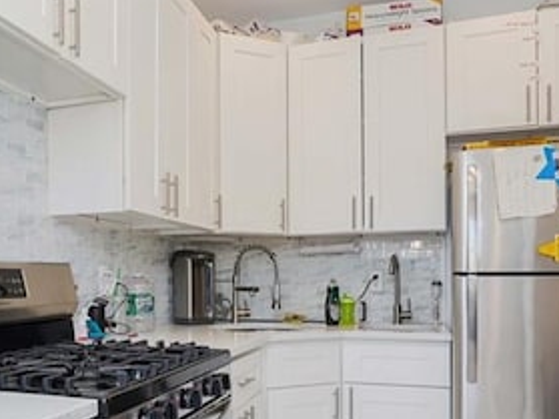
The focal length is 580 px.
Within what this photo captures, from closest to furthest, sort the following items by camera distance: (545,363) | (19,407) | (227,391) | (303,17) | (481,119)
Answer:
1. (19,407)
2. (227,391)
3. (545,363)
4. (481,119)
5. (303,17)

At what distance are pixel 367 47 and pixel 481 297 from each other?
4.61ft

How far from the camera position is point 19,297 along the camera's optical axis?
1704mm

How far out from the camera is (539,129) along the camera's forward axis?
119 inches

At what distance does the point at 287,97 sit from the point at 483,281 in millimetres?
1379

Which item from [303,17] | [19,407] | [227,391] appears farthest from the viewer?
[303,17]

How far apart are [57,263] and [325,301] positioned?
166 centimetres

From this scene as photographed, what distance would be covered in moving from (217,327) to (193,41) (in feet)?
4.45

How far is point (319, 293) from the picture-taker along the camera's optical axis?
3.28 meters

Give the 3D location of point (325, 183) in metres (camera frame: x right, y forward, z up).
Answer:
(0.22, 3.08, 0.12)

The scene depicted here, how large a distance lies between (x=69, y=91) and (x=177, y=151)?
1.94 ft

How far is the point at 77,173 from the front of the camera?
2.01 meters

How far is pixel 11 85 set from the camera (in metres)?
1.85

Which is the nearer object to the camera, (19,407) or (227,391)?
(19,407)

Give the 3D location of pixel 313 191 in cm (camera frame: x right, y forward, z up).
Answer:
(16, 308, 8)

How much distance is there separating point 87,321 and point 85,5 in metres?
1.10

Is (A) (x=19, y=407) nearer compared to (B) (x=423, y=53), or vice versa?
(A) (x=19, y=407)

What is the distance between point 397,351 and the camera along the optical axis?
2.62 metres

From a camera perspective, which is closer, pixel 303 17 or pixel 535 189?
pixel 535 189

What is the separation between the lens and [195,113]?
2630 millimetres

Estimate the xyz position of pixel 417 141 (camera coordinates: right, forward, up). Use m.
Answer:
(0.65, 3.01, 0.31)

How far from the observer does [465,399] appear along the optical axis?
237 centimetres

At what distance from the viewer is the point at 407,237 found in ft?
10.6
